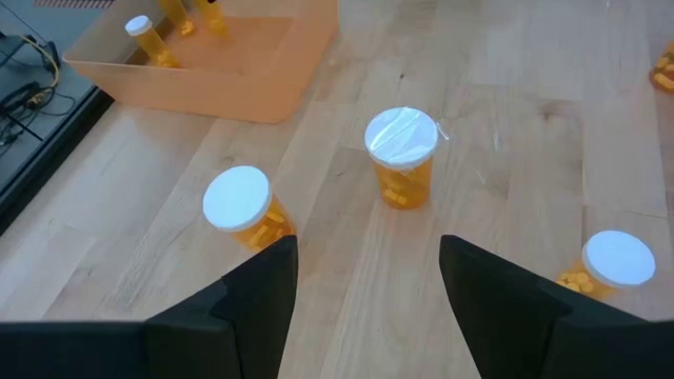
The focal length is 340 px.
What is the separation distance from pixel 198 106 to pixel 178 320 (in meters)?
0.33

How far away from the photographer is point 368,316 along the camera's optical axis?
0.732ft

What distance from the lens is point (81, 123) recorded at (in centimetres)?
37.8

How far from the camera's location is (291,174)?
296mm

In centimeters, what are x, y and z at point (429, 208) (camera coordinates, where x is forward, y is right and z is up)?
(25.3, 6.6, -1.2)

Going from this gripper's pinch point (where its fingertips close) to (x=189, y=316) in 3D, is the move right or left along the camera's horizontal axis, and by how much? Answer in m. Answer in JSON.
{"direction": "left", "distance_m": 0.037}

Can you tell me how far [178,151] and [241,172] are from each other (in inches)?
6.12

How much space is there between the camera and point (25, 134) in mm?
1855

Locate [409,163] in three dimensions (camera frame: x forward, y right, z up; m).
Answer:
(0.202, 0.041, 0.017)

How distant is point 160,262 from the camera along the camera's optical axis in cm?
27.7

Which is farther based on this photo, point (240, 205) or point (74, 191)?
point (74, 191)

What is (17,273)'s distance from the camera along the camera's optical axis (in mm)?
301

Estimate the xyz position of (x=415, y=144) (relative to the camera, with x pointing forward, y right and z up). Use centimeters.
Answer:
(20.5, 4.5, 2.9)

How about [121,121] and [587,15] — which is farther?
[121,121]

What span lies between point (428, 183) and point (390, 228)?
43 mm

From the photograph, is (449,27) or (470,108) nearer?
(470,108)

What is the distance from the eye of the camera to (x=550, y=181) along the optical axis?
0.24 m

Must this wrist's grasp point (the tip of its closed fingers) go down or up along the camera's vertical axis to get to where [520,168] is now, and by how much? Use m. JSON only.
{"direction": "up", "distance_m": 0.037}

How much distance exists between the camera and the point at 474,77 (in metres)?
0.31

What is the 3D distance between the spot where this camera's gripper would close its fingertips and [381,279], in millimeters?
132

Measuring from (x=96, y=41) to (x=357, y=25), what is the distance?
0.951 feet

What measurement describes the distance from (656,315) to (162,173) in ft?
1.27

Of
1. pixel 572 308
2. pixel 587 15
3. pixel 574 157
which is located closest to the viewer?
pixel 572 308

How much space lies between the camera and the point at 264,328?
0.07 m

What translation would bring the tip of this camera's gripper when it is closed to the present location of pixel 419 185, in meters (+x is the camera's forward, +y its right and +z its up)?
(0.124, 0.044, 0.024)

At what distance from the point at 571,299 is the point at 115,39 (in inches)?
19.25

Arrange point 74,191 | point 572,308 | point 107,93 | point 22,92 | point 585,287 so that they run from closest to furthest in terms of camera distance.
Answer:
point 572,308 < point 585,287 < point 74,191 < point 107,93 < point 22,92
